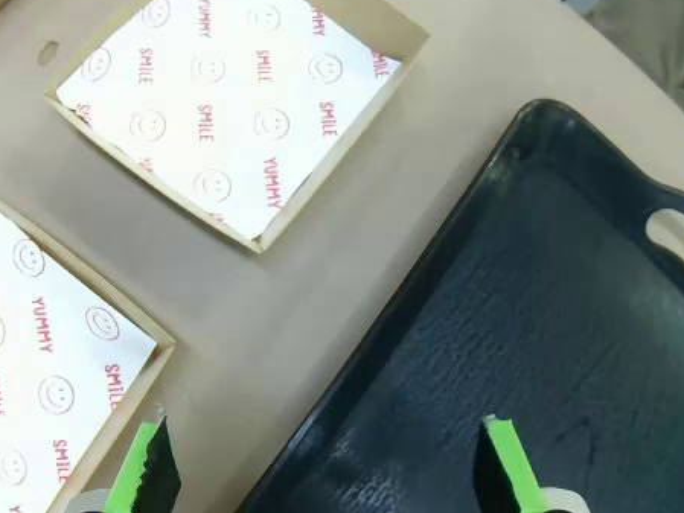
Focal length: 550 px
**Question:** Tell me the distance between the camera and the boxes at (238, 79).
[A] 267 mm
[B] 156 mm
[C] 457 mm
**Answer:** A

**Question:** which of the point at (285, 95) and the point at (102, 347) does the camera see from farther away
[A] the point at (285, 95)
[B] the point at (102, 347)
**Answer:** A

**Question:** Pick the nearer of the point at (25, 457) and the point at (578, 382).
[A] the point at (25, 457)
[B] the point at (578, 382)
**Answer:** A

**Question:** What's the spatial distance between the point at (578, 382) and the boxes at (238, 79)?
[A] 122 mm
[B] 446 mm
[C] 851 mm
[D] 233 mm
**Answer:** D

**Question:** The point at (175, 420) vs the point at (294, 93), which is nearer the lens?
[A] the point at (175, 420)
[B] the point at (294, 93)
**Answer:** A

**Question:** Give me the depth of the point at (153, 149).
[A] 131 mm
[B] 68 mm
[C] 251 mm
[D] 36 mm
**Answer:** C

